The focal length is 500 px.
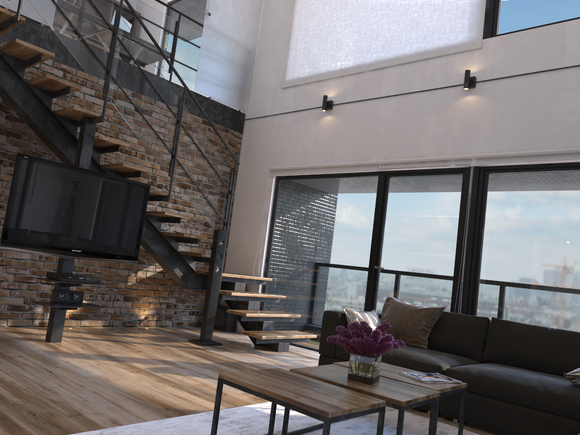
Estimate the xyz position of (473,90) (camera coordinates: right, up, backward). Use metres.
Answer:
(1.77, 1.30, -4.84)

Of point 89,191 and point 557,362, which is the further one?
point 89,191

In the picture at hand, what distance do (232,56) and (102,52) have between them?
2.58 meters

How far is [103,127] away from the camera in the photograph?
5459mm

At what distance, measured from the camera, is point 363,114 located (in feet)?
18.6

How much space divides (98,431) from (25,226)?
226 centimetres

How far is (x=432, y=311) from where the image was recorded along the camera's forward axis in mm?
4178

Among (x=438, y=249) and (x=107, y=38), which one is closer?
(x=107, y=38)

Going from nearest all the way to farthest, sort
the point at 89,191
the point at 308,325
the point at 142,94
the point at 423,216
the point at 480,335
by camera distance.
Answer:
the point at 480,335 < the point at 89,191 < the point at 142,94 < the point at 423,216 < the point at 308,325

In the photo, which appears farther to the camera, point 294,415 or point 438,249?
point 438,249

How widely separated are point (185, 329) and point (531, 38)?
482cm

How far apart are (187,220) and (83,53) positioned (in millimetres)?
2517

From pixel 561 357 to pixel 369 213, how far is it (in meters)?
2.45

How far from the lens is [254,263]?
21.2 feet

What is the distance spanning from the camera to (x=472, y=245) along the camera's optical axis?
4657 millimetres

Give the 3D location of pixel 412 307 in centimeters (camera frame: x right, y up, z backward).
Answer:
(104, -70, -426)

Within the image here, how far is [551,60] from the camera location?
441cm

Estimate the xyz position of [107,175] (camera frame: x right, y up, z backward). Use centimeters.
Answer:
(-163, 44, -447)

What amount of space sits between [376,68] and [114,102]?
2857 millimetres

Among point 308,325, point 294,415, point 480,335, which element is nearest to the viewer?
point 294,415

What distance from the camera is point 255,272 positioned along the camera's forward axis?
6418mm

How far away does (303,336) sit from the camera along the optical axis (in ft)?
17.9

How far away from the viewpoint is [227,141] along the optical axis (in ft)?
22.3
